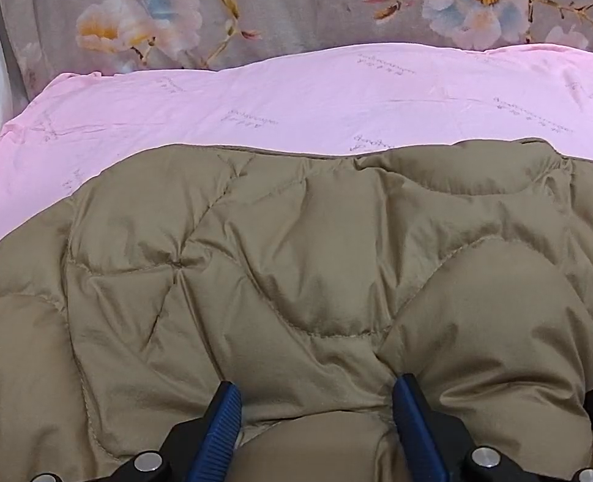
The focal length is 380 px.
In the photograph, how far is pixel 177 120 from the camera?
0.47 metres

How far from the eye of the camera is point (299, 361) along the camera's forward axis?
0.373 ft

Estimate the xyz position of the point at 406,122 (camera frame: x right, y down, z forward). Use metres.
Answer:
(0.114, -0.128, 0.375)

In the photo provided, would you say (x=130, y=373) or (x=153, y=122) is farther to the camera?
(x=153, y=122)

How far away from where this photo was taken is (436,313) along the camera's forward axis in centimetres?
10.8

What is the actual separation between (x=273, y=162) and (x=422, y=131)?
9.22 inches

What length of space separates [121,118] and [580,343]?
56.4cm

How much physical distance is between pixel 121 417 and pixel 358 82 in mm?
499

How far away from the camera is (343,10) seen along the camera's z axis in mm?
590

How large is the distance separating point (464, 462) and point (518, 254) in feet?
0.26

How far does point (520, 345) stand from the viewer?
92 mm

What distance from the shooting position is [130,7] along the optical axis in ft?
1.88

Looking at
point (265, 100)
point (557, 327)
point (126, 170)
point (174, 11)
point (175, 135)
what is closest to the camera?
point (557, 327)

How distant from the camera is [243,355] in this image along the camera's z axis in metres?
0.12

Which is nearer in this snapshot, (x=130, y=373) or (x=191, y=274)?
(x=130, y=373)

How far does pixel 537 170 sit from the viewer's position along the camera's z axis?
5.79 inches

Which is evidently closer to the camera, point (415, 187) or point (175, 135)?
point (415, 187)

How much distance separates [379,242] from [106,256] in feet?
0.35

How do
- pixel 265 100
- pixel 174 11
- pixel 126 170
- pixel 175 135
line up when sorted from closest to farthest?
pixel 126 170, pixel 175 135, pixel 265 100, pixel 174 11

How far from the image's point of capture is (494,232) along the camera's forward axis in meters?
0.12

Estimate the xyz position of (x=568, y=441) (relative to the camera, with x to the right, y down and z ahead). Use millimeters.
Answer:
(75, 53, 73)

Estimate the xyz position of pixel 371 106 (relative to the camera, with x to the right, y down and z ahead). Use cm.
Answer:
(8.8, -16.4, 42.8)

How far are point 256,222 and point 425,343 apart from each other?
0.08 meters
